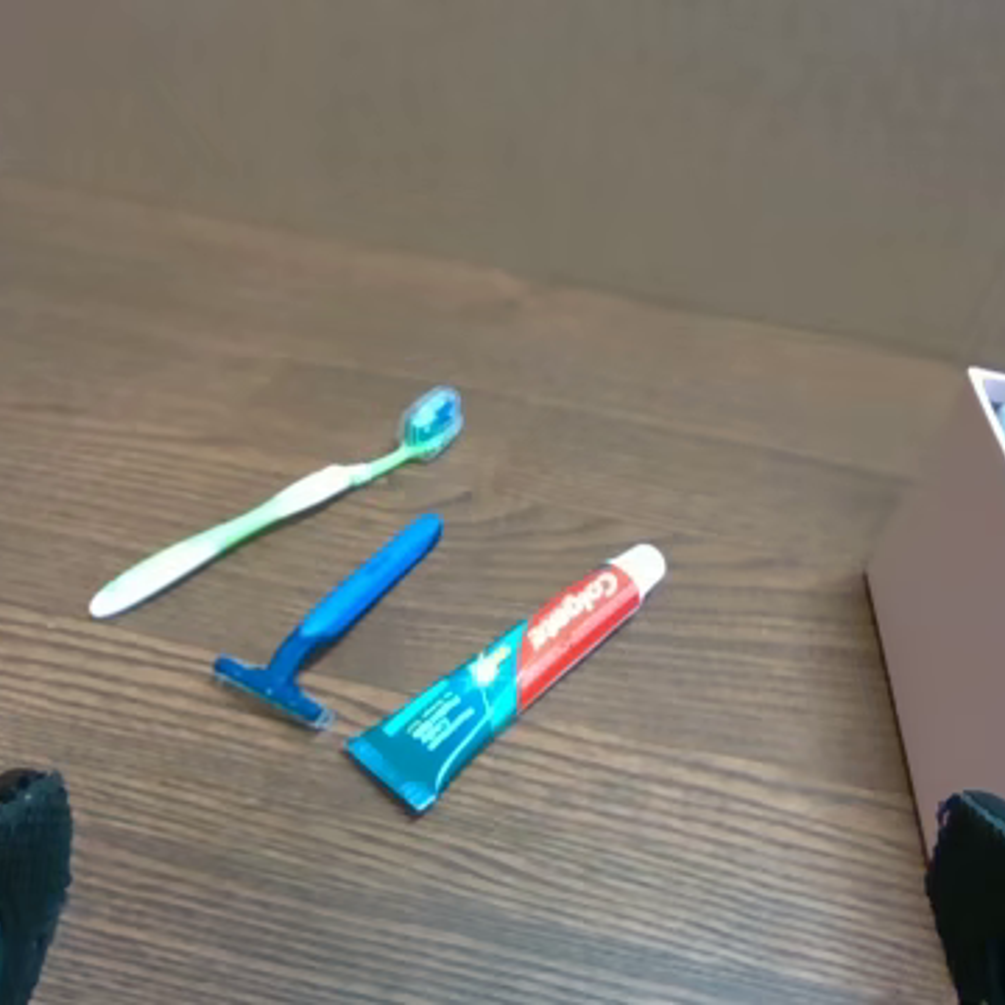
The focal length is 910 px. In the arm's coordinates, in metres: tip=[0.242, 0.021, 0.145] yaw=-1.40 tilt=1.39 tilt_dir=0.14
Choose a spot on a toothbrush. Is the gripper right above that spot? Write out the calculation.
Toothbrush: at (434, 414)
Where the gripper would land: below the image
Gap right in the image ~ -0.008 m
Gap up in the image ~ 0.303 m
Image right, in the arm's axes = (cos(yaw), sin(yaw)) = (cos(-1.40), sin(-1.40)) = (0.170, -0.985)
Image up, in the arm's axes = (-sin(yaw), cos(yaw)) = (0.985, 0.170)
Move = gap right * image right + gap up * image up = -0.008 * (0.170, -0.985) + 0.303 * (0.985, 0.170) = (0.297, 0.059) m
Target = tip + move = (0.242, 0.021) + (0.297, 0.059) = (0.539, 0.080) m
Length of the move = sqrt(0.297**2 + 0.059**2) = 0.303 m
Lined up (within 0.02 m)? 0.303 >= 0.02, so no
